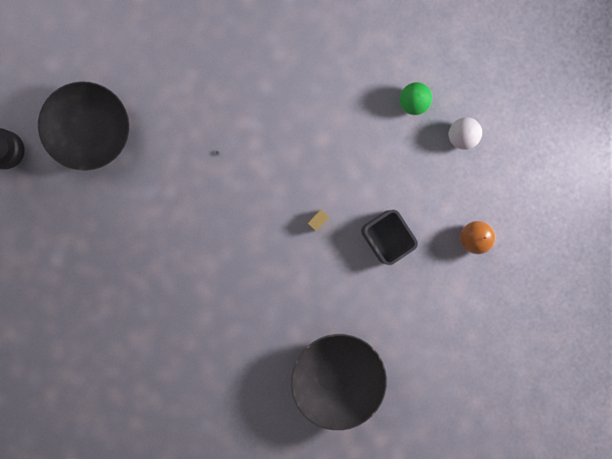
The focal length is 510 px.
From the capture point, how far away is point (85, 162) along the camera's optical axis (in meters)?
1.03

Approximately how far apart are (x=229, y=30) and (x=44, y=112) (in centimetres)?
40.5

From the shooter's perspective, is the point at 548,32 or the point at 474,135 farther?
the point at 548,32

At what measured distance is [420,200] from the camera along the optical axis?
1101 millimetres

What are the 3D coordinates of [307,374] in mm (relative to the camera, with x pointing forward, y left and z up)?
(1077, -4, -306)

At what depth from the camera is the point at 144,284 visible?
106.1 centimetres

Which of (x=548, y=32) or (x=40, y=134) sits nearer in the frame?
(x=40, y=134)

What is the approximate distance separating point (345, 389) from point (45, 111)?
32.89 inches

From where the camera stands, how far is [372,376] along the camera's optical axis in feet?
3.52

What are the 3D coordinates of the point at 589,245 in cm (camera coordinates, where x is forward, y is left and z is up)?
(112.9, -62.7, -3.6)

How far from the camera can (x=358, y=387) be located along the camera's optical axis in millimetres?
1087

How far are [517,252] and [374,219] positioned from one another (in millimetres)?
333

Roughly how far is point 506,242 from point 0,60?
1123mm

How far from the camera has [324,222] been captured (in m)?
1.06

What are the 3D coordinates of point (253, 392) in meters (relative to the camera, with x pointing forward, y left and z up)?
(1.079, 0.111, -0.345)

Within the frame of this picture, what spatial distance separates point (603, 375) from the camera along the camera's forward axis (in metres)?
1.13

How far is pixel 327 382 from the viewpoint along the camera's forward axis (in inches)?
42.76

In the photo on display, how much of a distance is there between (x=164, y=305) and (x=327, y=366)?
1.205 feet

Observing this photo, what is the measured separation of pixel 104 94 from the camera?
3.372 ft

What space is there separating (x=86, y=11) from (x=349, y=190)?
655 millimetres
